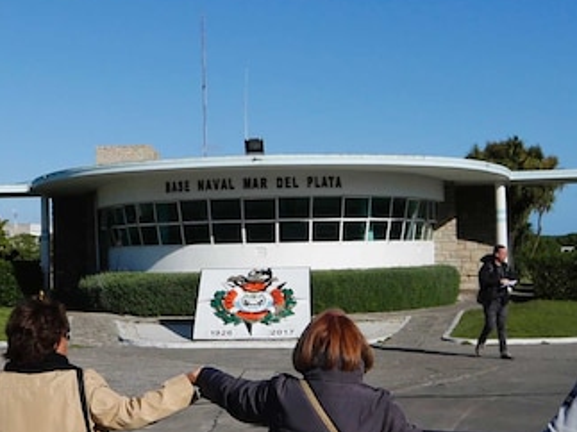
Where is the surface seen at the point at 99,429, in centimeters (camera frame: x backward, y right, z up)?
(-376, -77, -87)

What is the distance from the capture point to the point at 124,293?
25.0 metres

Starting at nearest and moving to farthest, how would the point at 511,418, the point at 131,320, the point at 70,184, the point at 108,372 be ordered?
the point at 511,418, the point at 108,372, the point at 131,320, the point at 70,184

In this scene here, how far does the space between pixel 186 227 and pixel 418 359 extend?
12.3m

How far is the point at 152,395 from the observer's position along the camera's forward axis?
3.71 m

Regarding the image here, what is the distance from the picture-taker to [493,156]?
46.3 metres

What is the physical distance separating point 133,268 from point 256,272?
7587mm

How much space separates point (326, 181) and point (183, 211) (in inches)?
163

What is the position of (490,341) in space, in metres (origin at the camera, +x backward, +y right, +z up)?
(-18.72, 3.90, -2.47)

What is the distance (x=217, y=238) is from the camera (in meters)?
27.1

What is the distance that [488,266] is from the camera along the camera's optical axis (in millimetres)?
16096

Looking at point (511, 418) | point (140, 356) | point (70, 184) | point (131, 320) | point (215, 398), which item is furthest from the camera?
point (70, 184)

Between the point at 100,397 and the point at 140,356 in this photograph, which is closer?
the point at 100,397

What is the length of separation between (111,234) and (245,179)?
17.9 feet

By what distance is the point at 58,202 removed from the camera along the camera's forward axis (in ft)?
105

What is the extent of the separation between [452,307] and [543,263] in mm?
4228

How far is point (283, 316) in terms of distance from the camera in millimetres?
21193

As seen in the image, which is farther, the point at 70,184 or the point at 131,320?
the point at 70,184

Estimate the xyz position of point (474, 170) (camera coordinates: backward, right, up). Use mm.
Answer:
(-28413, 5330, 1261)

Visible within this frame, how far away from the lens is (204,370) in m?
3.88

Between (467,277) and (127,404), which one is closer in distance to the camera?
(127,404)

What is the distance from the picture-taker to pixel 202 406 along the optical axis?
11.8m

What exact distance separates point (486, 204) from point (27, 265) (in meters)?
15.4
